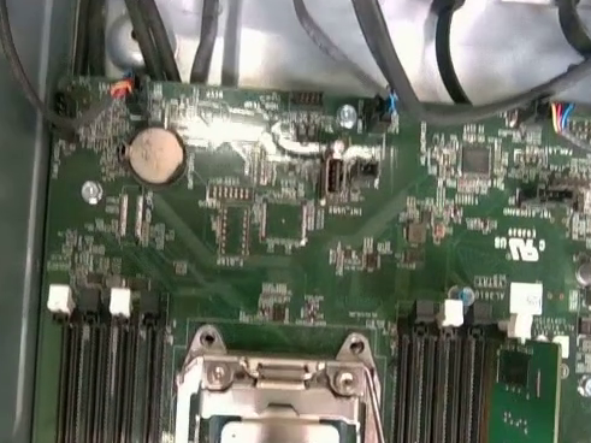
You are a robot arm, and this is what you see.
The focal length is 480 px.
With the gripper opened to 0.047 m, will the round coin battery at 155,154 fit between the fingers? yep
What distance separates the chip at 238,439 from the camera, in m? 0.168 m
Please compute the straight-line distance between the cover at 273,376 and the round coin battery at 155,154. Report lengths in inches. 3.6 in
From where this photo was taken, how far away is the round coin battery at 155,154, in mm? 173 mm
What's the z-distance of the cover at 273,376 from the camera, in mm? 173 mm
